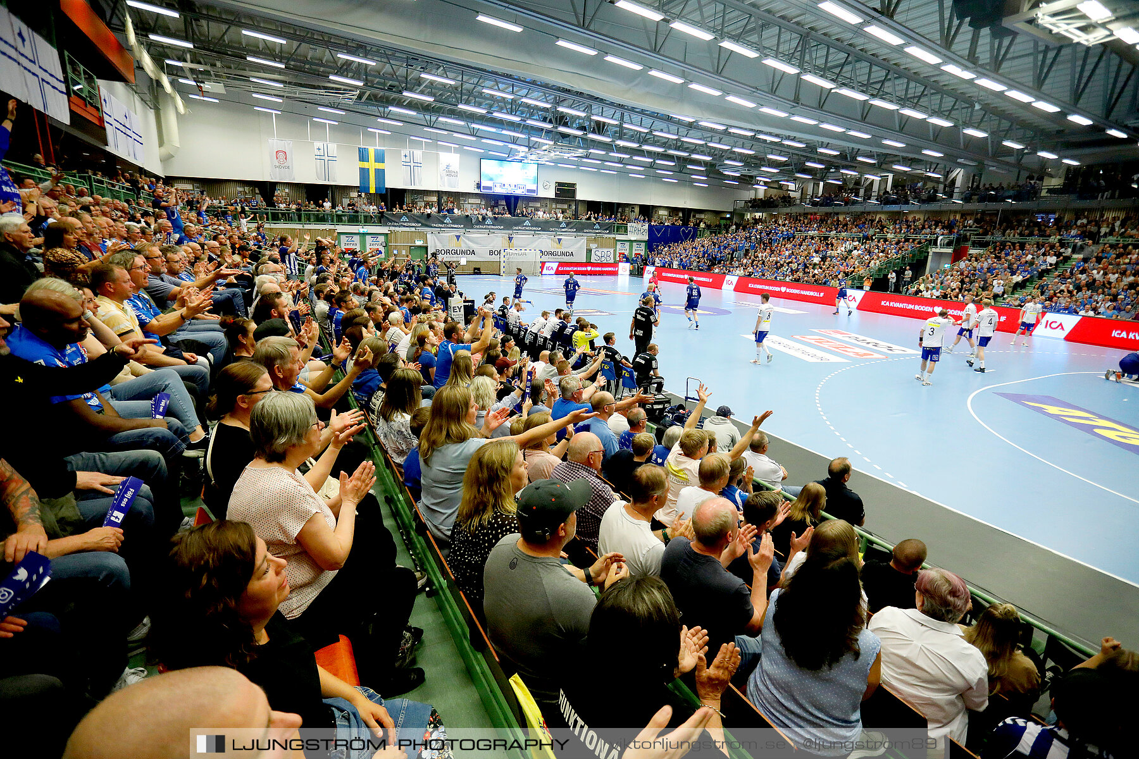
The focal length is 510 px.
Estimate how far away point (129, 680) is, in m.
2.020
